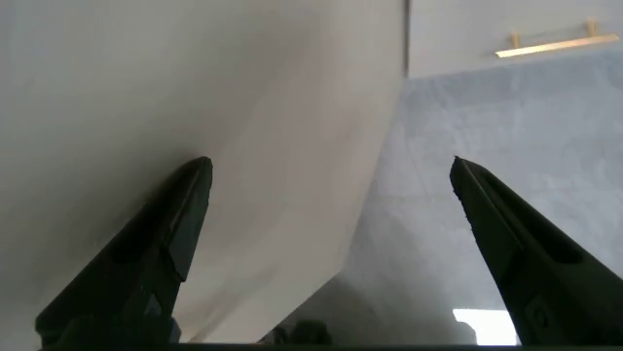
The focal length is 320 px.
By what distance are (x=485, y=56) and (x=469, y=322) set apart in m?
0.507

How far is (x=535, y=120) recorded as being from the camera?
0.613m

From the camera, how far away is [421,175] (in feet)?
2.256

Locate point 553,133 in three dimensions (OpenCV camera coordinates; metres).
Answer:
(0.468, -0.079, 0.608)

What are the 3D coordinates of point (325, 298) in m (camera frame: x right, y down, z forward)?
(0.035, 0.284, 0.723)

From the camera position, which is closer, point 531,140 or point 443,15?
point 443,15

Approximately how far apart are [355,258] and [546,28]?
1.745 ft

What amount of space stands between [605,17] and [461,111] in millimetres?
251

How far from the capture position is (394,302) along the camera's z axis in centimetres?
67.9

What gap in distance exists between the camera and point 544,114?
607 millimetres

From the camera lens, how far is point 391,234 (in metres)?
0.696

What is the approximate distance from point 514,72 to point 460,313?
1.607 ft

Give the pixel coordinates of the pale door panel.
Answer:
(224, 127)

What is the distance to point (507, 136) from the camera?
2.061ft

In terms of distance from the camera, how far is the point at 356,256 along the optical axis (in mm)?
714

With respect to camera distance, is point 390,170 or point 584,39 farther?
point 390,170

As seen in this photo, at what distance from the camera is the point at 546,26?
447 millimetres
